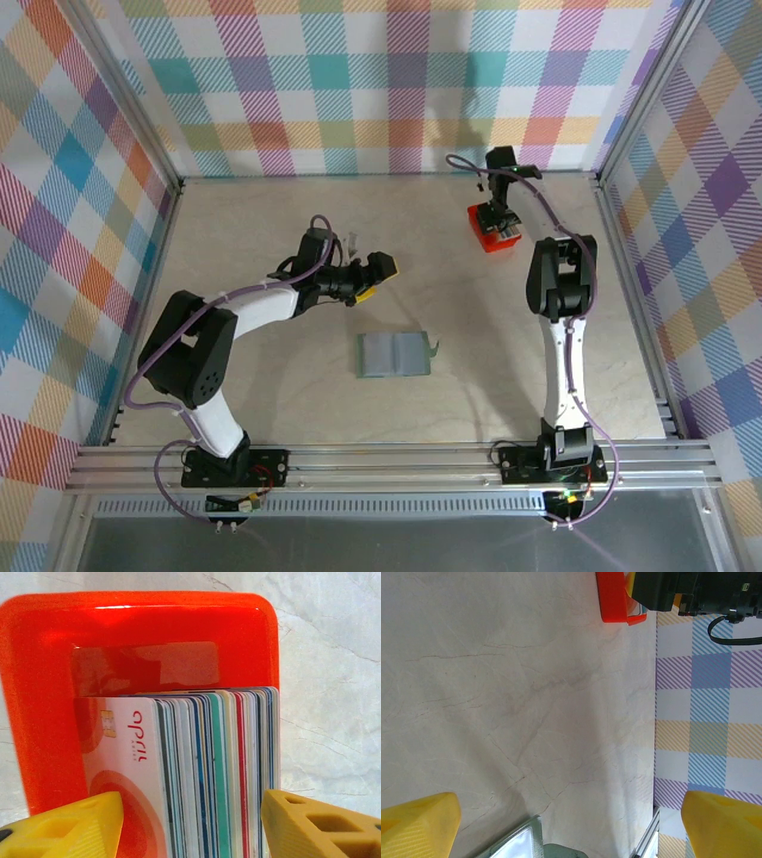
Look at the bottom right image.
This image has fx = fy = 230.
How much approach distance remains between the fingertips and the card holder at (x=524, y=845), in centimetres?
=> The along-axis distance from the fingertips to the card holder at (x=524, y=845) works out to 6.9 centimetres.
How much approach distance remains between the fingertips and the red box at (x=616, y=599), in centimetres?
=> The along-axis distance from the fingertips to the red box at (x=616, y=599) works out to 28.0 centimetres.
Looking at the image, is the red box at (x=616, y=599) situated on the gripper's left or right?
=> In the photo, the red box at (x=616, y=599) is found to the right of the gripper.
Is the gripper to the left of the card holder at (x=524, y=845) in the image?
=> nope
